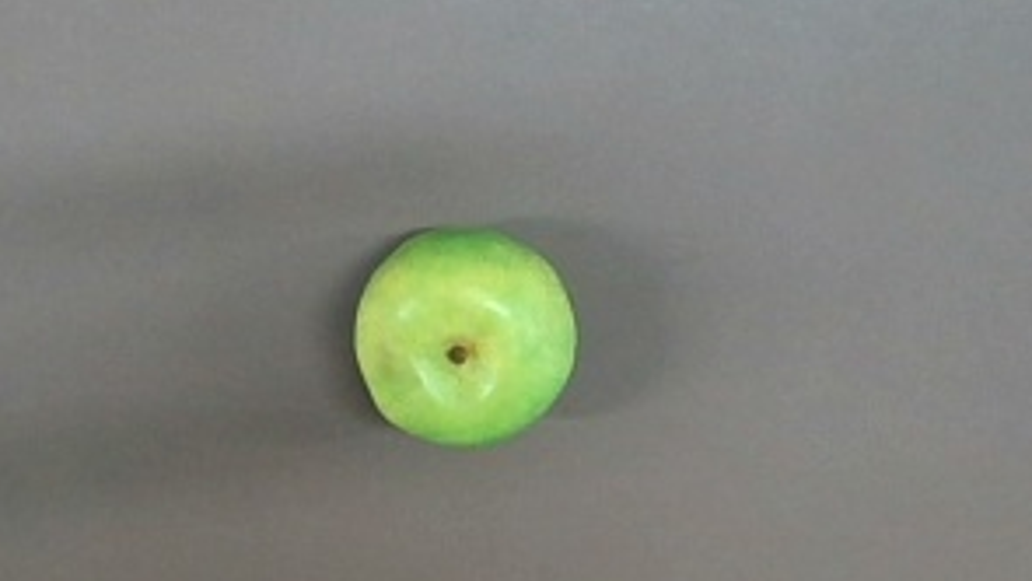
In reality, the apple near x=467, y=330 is 3.2 in wide.
